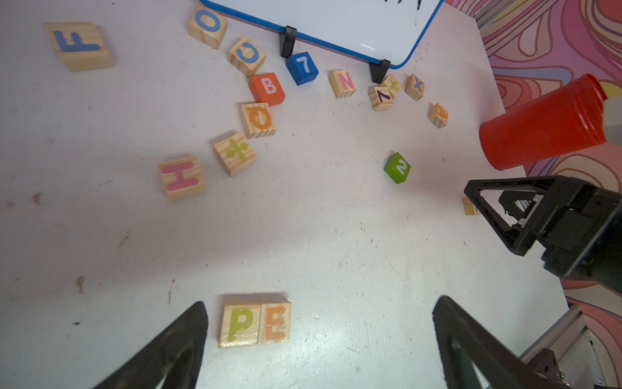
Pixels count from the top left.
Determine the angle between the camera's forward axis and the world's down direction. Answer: 29°.
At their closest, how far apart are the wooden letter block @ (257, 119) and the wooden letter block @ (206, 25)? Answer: 0.07m.
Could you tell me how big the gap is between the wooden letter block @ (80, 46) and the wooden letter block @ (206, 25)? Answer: 0.07m.
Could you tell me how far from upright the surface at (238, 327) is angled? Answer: 89°.
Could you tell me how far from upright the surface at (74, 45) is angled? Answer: 88°.
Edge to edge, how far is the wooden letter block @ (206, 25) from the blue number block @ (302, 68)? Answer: 0.07m.
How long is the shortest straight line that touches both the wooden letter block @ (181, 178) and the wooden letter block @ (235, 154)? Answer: 0.02m.
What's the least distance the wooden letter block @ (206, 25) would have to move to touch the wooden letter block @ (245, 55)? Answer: 0.01m.
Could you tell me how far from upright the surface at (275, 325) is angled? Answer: 89°.
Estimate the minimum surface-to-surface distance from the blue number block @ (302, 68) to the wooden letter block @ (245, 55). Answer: 0.03m.
